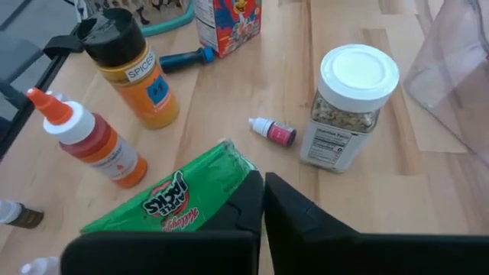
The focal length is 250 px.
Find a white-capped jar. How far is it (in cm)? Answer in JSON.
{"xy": [359, 77], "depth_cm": 14.1}
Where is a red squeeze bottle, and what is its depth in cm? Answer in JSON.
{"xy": [90, 140], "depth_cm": 17.3}
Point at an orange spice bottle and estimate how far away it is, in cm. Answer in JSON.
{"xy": [109, 34], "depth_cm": 17.7}
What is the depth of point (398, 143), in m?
0.236
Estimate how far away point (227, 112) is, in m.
0.271
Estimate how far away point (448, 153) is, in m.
0.227
